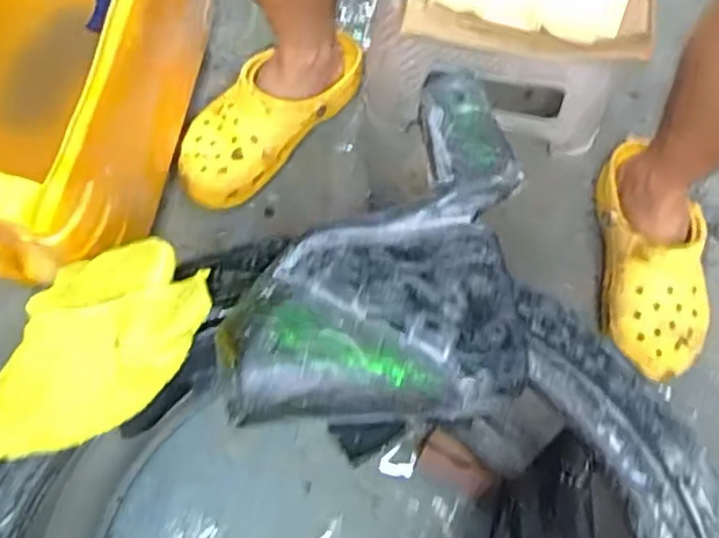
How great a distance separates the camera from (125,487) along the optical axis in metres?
0.670

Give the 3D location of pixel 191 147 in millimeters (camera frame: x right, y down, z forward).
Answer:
(-187, -135, 774)

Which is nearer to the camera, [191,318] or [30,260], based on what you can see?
[191,318]

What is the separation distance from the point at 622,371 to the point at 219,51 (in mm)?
621

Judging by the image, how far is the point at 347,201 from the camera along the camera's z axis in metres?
0.828

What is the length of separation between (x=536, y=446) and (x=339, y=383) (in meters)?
0.325

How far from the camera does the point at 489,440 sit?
706mm

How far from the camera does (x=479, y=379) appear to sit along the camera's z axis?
0.494m

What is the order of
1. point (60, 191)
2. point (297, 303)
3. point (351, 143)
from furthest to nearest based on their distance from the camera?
1. point (351, 143)
2. point (60, 191)
3. point (297, 303)

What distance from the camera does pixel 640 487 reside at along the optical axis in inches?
19.10

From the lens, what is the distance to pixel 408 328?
19.02 inches

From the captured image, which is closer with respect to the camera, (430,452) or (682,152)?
(682,152)

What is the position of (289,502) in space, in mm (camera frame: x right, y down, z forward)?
(-70, 234, 696)

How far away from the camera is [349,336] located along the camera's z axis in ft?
1.519

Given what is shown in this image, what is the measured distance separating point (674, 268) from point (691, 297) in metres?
0.035

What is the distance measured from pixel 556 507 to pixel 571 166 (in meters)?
0.436

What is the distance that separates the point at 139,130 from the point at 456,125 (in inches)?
12.54

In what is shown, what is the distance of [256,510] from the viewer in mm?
693

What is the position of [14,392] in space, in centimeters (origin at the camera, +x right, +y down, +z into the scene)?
(-24.3, 8.7, 48.8)

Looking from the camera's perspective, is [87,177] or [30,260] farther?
[30,260]

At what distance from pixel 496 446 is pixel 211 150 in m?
0.440

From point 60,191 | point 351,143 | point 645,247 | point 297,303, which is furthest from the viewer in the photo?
point 351,143

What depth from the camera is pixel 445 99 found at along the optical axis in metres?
0.573
